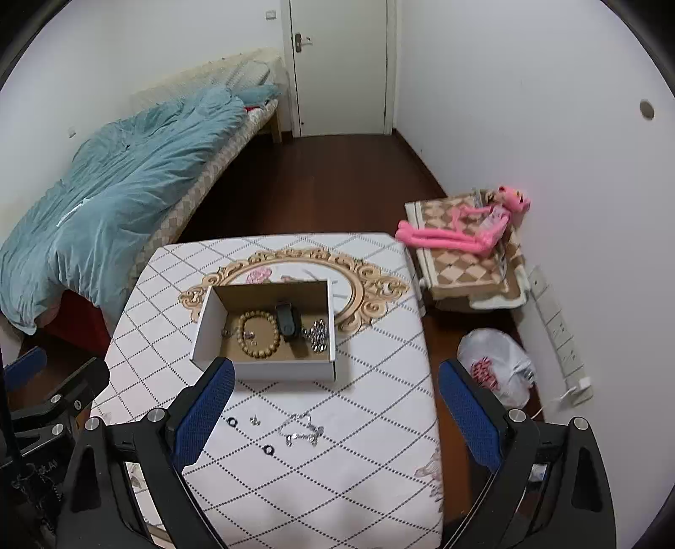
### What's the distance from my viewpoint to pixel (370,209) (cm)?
Roughly 135.4 cm.

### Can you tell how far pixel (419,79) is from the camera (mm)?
Somewhere near 1284 mm.

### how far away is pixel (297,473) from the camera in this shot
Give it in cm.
Approximately 25.6 cm.

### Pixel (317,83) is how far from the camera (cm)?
The camera is 174.6 cm from pixel (317,83).

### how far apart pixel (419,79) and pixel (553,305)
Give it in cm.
My estimate is 163.8 cm.

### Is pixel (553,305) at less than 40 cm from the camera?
No.

